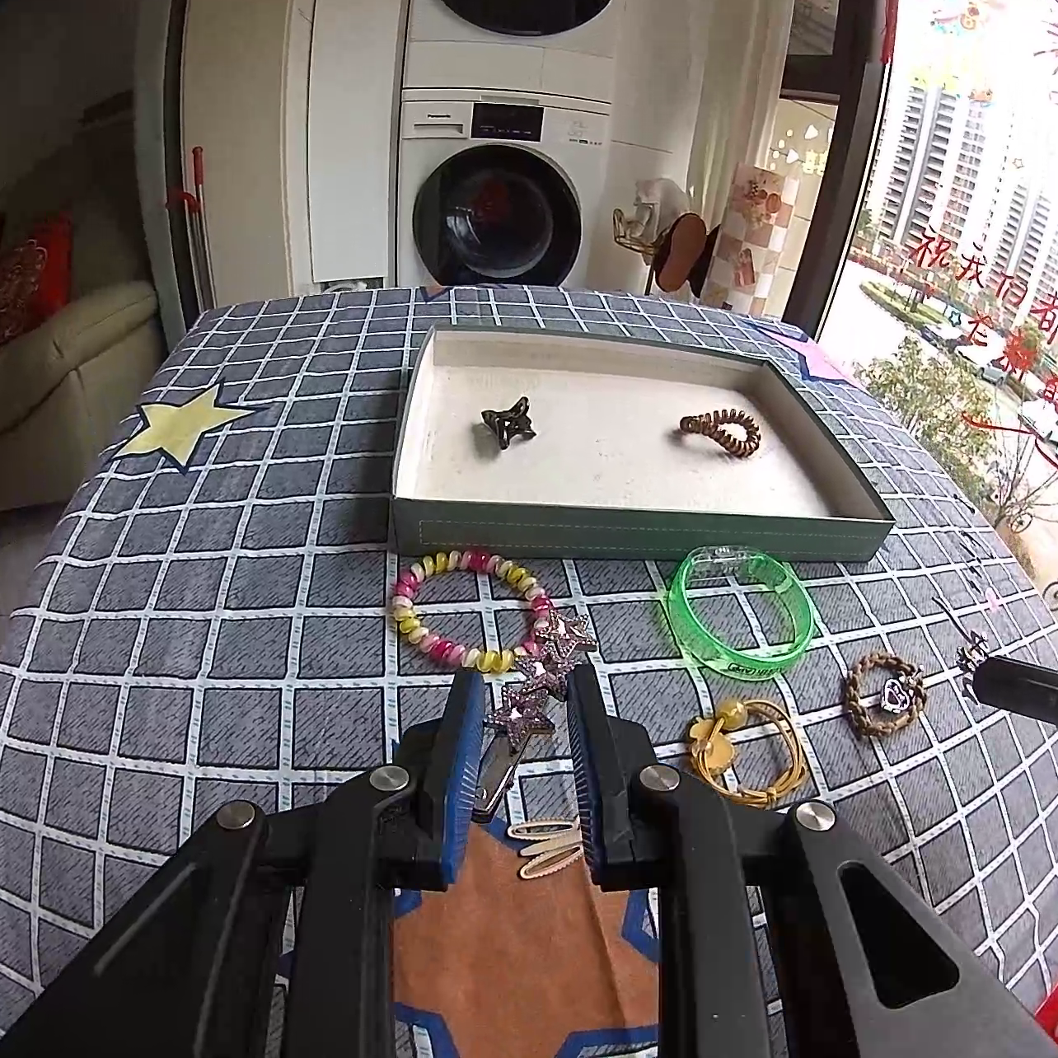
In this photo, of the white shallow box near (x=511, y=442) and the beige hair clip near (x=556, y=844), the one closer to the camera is the beige hair clip.
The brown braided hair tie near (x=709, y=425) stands 21 mm high.
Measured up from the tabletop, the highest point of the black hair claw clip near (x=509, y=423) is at 21 mm.
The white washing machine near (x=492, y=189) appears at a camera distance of 1113 mm.
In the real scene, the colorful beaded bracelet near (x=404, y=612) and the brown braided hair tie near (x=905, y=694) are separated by 252 mm, point to point.
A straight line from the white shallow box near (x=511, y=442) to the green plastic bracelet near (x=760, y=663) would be 196 mm long.
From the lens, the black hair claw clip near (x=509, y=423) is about 307 mm away.
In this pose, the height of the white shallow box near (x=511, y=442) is 35 mm.
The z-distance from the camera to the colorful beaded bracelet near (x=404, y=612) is 214 mm.
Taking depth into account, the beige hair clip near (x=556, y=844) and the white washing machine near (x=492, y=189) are 1439 mm apart.
